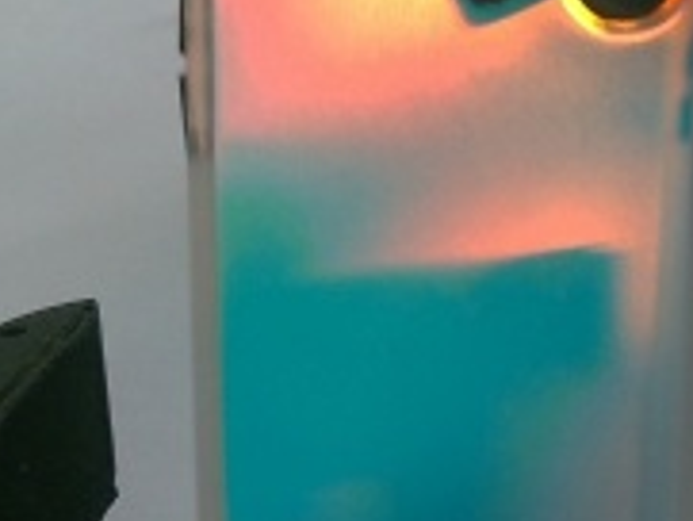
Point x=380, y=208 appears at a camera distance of 5 inches.
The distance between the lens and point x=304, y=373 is 5 inches.
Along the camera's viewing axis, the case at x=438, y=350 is 5 inches out.
